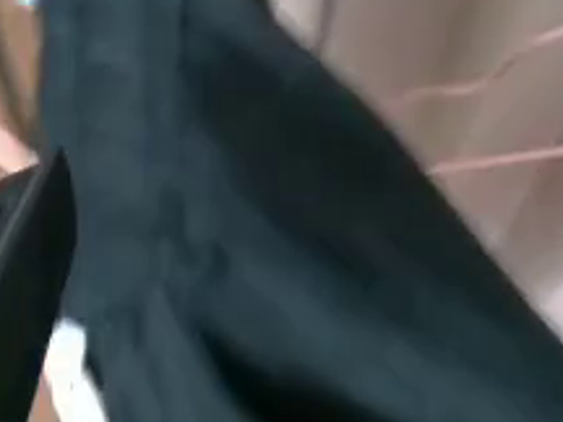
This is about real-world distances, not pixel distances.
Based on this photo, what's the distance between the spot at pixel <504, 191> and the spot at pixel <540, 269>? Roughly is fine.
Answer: Looks like 0.13 m.
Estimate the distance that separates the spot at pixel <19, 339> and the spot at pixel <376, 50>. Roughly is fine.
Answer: It comes to 0.88 m.
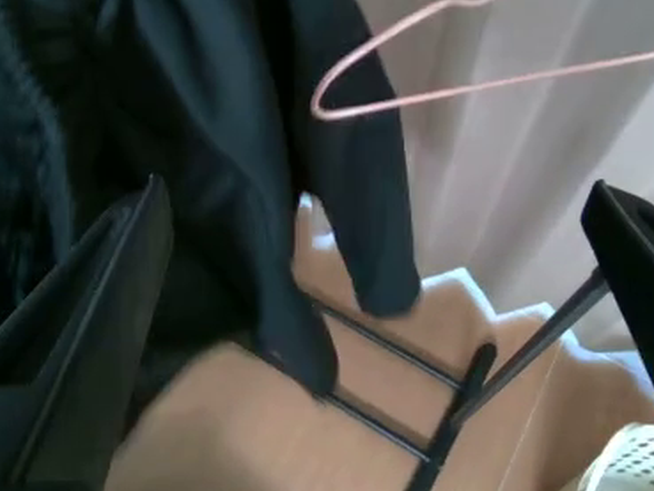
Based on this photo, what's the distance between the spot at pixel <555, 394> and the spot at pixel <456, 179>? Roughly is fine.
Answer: Looks like 0.51 m.
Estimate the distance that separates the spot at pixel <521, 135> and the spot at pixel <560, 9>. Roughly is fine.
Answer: It comes to 0.21 m.
